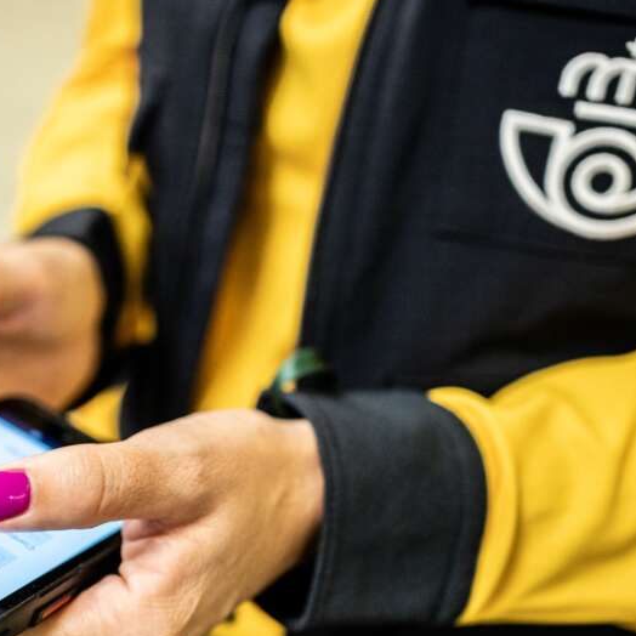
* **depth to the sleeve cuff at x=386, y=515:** 416 millimeters
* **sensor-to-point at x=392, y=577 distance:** 423 millimeters
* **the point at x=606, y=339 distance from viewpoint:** 453 millimeters
